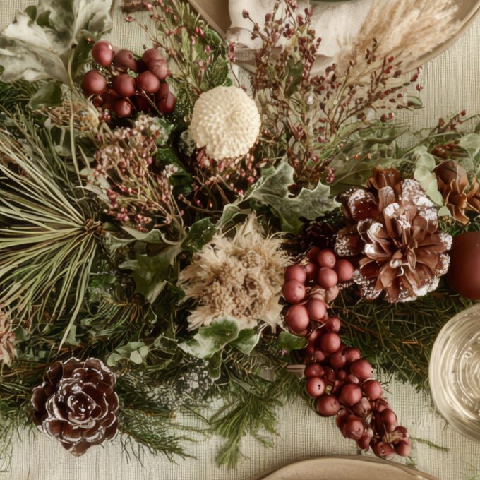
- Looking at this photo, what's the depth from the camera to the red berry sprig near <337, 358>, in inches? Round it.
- around 26 in
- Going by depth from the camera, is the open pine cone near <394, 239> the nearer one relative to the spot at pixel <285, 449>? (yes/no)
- yes
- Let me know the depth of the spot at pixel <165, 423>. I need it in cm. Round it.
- around 74 cm
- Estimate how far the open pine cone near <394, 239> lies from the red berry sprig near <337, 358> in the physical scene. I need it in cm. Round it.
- around 10 cm
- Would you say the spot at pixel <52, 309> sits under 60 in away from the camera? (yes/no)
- yes
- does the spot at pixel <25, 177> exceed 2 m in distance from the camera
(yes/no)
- no
